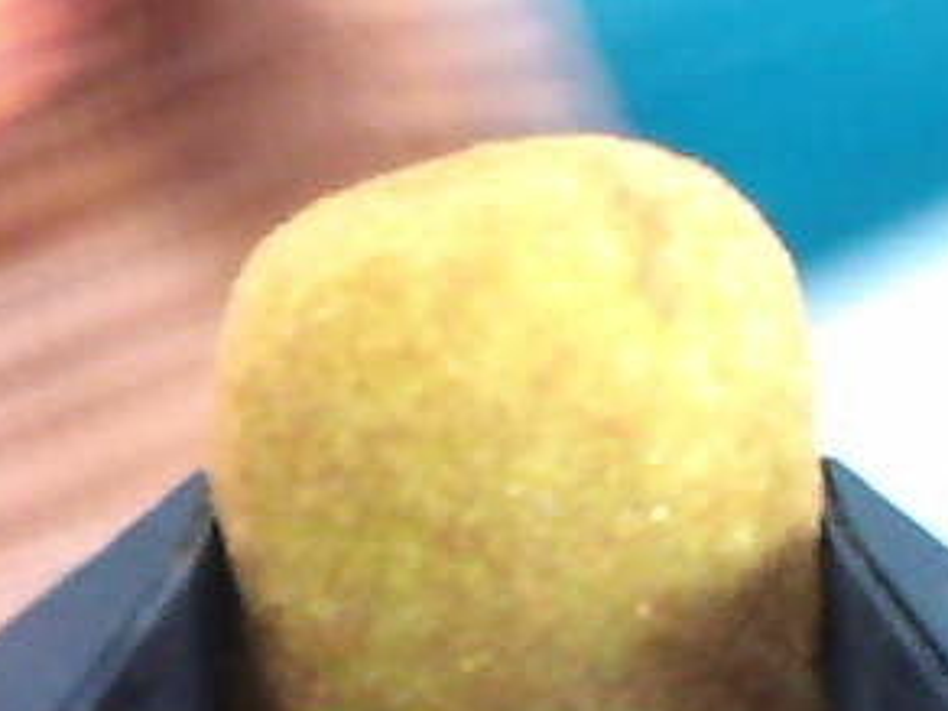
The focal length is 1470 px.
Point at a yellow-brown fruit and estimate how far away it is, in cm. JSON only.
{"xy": [517, 527], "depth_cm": 9.8}
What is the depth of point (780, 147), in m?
0.31
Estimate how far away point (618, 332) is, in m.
0.10
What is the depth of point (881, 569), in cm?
10.1
